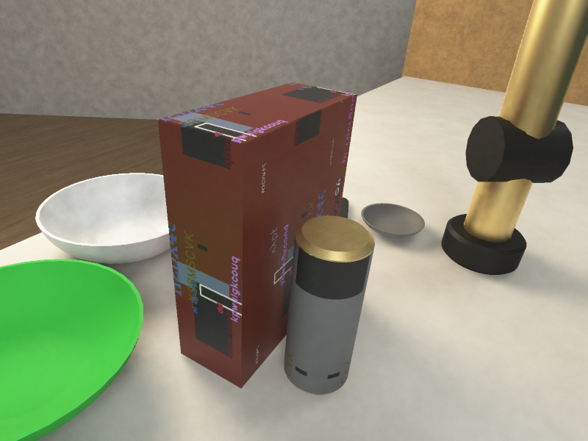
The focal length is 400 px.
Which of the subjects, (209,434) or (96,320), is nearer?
(209,434)

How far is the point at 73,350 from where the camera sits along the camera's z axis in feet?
1.07

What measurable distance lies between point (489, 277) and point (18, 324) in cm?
47.4

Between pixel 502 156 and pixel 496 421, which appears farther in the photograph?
pixel 502 156

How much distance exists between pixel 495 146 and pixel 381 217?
7.30 inches

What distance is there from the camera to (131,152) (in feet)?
8.98

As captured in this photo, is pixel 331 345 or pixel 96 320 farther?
pixel 96 320

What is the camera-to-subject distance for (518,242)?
0.47 meters

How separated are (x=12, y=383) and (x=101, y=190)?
0.26 m

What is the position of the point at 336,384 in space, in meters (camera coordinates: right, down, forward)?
(0.032, 0.125, 0.306)

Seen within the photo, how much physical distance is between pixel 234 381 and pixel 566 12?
42.0 cm

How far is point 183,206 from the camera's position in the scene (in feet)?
0.85

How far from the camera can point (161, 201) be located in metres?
0.52

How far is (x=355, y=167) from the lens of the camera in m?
0.73

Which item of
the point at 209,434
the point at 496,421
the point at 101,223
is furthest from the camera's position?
the point at 101,223

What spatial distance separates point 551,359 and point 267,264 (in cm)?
27.7

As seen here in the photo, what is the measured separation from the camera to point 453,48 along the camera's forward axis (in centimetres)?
147.7

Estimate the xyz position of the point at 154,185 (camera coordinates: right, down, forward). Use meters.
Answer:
(-0.181, -0.045, 0.522)

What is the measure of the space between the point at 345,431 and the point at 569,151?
34.7 cm

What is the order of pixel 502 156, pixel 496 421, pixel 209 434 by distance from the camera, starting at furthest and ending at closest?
pixel 502 156 → pixel 496 421 → pixel 209 434

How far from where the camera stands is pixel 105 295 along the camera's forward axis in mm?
352

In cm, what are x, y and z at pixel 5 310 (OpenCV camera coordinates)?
(-24.5, 7.7, 34.2)

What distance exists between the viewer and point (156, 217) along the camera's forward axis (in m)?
0.51
